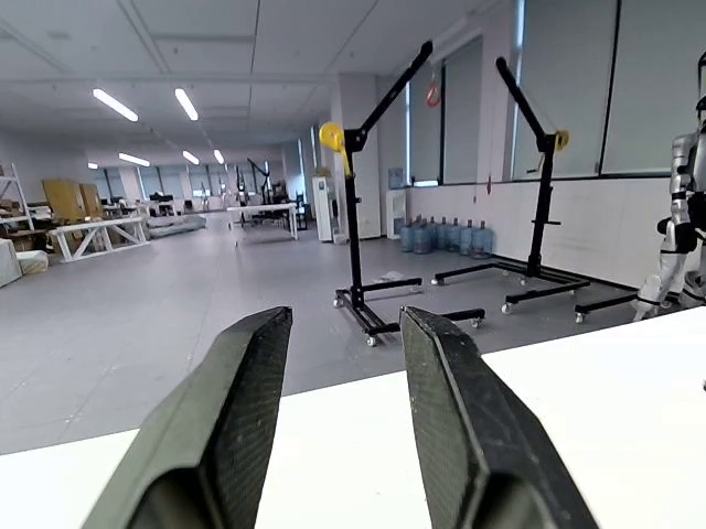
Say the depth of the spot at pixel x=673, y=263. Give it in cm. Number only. 165.6
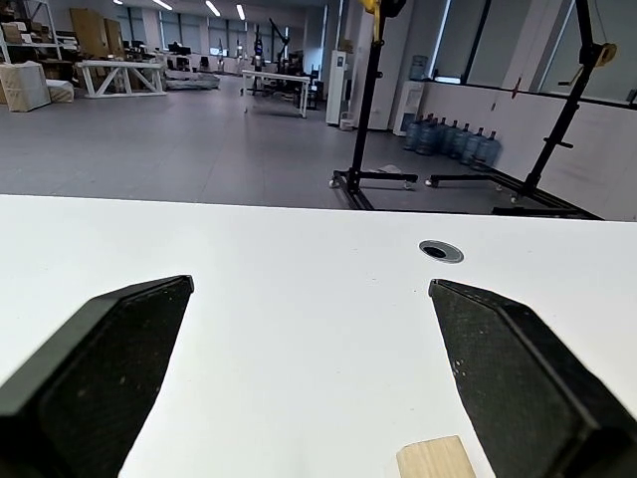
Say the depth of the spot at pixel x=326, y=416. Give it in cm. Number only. 20.1
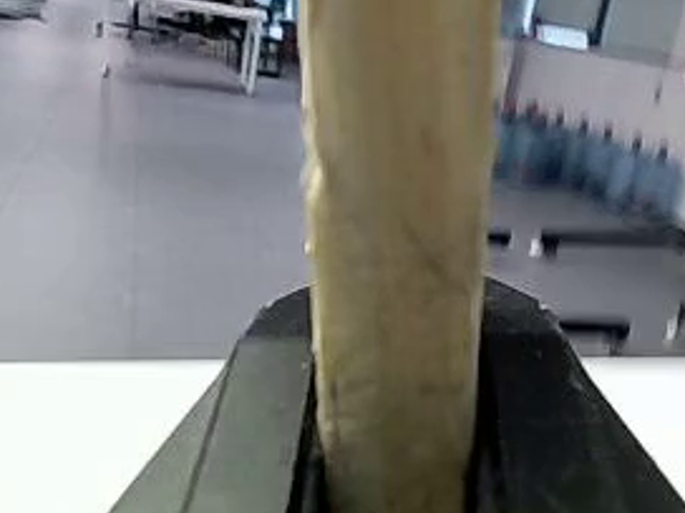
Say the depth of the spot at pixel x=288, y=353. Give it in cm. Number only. 7.6
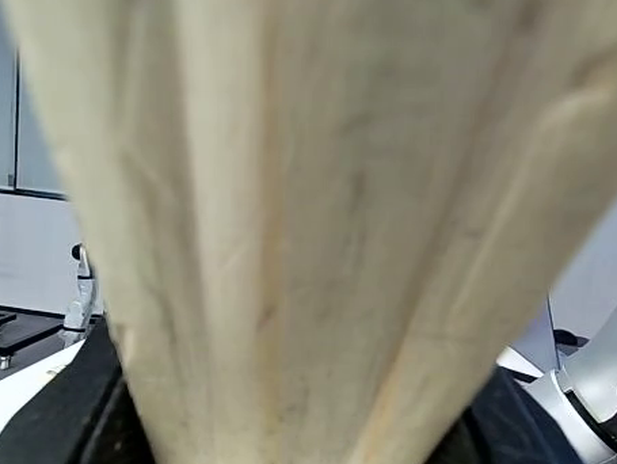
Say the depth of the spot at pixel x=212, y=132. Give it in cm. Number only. 3.5
